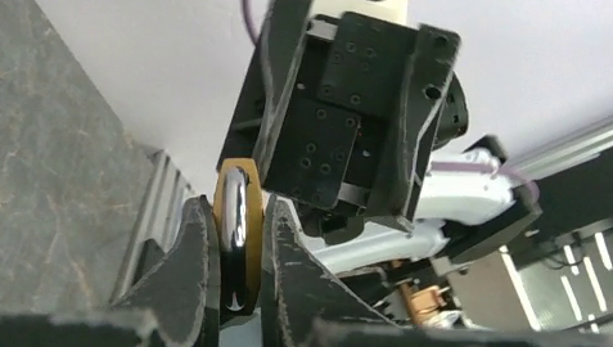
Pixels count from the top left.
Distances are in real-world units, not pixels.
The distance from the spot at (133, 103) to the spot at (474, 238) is 495 mm.
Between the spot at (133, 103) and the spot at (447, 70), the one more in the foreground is the spot at (447, 70).
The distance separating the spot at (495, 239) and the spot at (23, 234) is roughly 454 mm.
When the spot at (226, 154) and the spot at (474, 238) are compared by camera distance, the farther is the spot at (474, 238).
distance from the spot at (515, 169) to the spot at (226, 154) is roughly 741 mm
